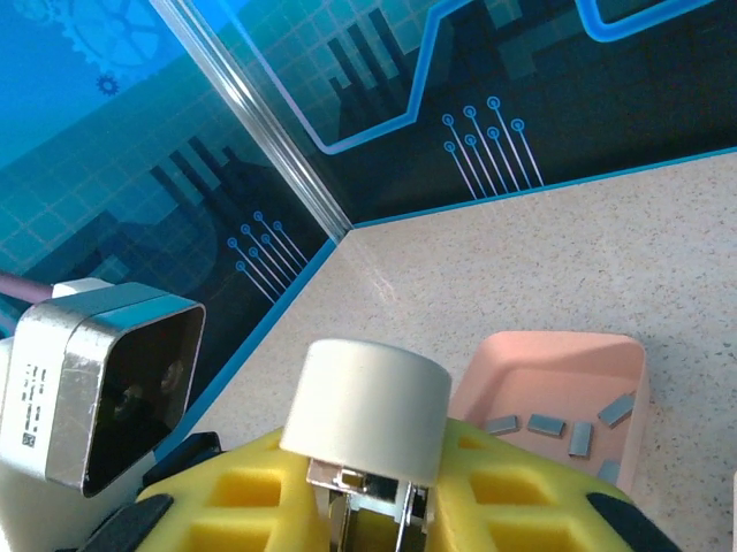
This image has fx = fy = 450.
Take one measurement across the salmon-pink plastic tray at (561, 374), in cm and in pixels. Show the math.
Physical size ≈ 13.3 cm
Opposite edges: (477, 350), (644, 422)
Apparent size = √((644 - 477)² + (422 - 350)²) = 182 px
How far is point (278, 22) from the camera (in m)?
0.67
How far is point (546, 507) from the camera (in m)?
0.06
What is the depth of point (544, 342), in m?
0.36
